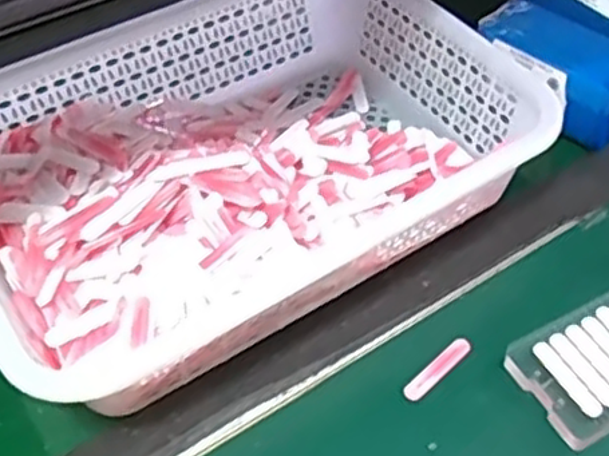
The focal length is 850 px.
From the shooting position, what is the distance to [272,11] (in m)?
0.650

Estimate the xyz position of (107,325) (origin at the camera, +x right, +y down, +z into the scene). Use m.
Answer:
(-0.108, 0.054, 0.479)

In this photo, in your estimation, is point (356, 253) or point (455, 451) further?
point (356, 253)

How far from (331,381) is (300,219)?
0.097 meters

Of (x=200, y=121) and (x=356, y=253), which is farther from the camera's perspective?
(x=200, y=121)

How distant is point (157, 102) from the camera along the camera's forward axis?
631 millimetres

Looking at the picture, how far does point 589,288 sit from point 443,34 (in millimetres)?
206

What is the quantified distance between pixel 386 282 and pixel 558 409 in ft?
0.429

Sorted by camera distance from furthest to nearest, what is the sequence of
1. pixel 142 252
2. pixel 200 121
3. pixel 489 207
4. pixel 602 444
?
pixel 200 121 > pixel 489 207 > pixel 142 252 > pixel 602 444

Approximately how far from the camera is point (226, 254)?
49.4cm

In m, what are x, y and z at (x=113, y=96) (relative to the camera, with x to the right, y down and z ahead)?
(-0.136, -0.094, 0.612)

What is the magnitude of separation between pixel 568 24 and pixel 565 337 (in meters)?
0.267

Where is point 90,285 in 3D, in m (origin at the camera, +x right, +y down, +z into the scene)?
(-0.120, 0.032, 0.489)

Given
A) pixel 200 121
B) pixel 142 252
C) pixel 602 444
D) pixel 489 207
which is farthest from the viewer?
pixel 200 121

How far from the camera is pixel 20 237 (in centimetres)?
52.0

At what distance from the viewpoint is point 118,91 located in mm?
614

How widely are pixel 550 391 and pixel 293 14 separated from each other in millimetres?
355

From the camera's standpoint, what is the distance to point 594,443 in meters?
0.449

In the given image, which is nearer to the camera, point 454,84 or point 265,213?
point 265,213

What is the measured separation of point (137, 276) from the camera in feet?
1.593

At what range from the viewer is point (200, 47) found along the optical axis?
63.3 cm

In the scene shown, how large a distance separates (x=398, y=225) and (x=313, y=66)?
215 millimetres

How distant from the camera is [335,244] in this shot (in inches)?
19.98
